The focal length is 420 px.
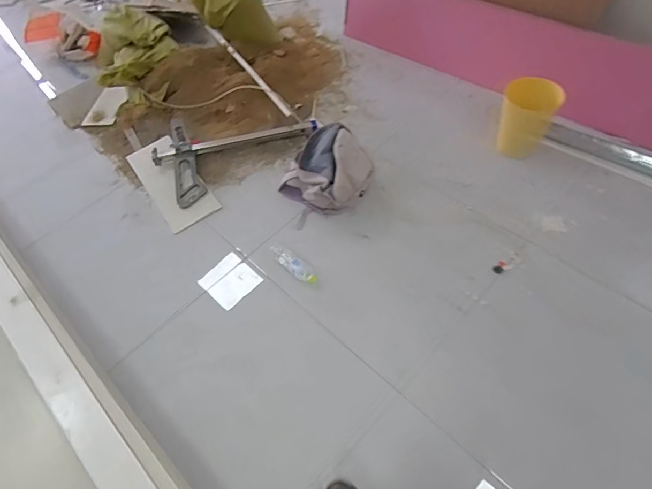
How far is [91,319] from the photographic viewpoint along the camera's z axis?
1451 mm

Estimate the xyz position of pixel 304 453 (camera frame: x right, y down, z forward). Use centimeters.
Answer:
(-6.4, 63.7, 128.1)

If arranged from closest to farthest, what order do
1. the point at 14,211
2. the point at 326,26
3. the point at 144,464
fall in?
the point at 144,464 → the point at 14,211 → the point at 326,26

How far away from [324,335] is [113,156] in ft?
3.933

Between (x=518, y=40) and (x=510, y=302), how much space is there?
1.245 metres

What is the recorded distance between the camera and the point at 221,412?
133.1 cm

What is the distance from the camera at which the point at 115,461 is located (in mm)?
1128

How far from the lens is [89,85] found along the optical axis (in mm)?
2033

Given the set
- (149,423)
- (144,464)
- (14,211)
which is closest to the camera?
(144,464)

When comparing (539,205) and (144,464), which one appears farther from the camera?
(539,205)

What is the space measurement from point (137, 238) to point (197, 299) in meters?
0.376

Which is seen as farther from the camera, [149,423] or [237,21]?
[237,21]

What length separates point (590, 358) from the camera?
136.6 centimetres

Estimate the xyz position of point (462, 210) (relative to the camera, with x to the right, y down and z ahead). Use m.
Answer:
(0.530, -0.132, 1.638)

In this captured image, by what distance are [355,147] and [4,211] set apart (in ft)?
4.727

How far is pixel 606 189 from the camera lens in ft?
5.284

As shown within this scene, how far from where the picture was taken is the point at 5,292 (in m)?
1.358

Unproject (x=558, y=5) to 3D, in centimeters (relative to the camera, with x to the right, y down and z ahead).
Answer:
(98.2, -101.2, 178.3)

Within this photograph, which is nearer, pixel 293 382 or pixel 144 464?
pixel 144 464

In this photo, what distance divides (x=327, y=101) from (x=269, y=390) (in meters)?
1.277

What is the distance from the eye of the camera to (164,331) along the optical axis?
1403mm

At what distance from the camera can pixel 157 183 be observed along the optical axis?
1.724 metres

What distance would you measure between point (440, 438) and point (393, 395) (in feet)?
0.584
